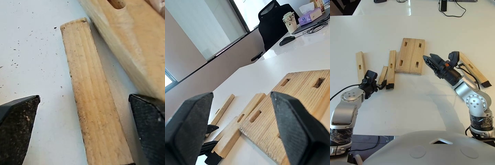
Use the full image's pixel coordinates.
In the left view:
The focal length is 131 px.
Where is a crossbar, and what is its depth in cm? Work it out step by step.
Location: (92, 107)
Edges: (76, 105), (112, 97)
Size in pixels = sqrt((112 - 76)^2 + (105 - 97)^2) = 37 px
Real size ≈ 2.5 cm
Distance = focal length * real size / size in pixels = 131 * 2.5 / 37 = 8.9 cm
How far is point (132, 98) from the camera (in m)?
0.086
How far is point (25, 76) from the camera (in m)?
0.113
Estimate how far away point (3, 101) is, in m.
0.106
